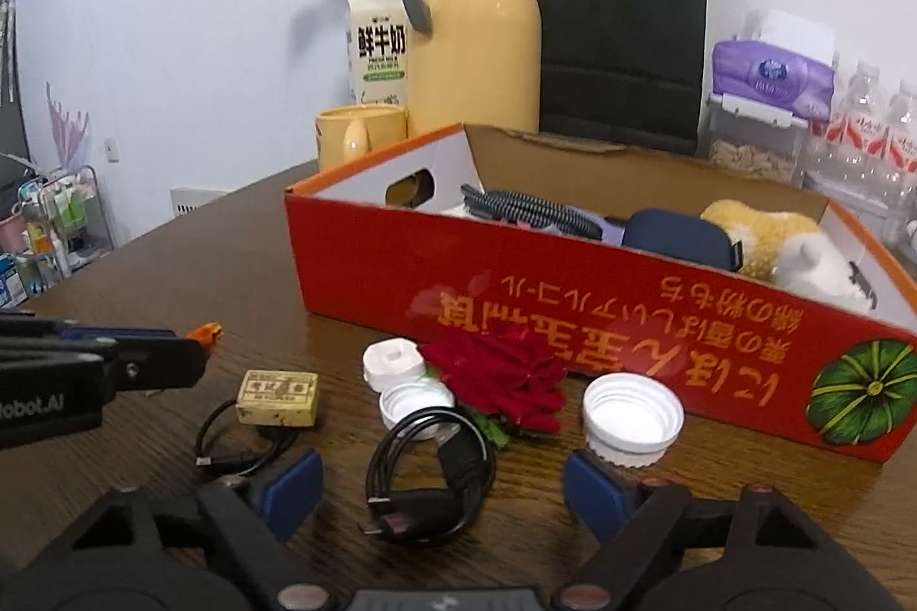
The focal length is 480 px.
Input: Which half of the photo would a careless crop have to discard to lose the part of the red cardboard box @ <748, 353>, right or left?
Output: right
Input: If a sheet slid horizontally across the camera's lens and covered the rose @ <508, 373> before the small tan eraser block @ <271, 396>, which side did it come in from, left or right?
Output: right
Input: To drag the small tan eraser block @ <271, 396> toward the centre of the photo, which way should it be pulled, right or left?
Output: right
Input: Suppose the picture is reflected across a vertical line. Would the yellow mug then sit to the left or right of the cap @ <633, 417>?
Output: right
Input: Tap the yellow mug on its side farthest from the cap @ <633, 417>. Does it scoot right or left as the camera sees it?
Output: right
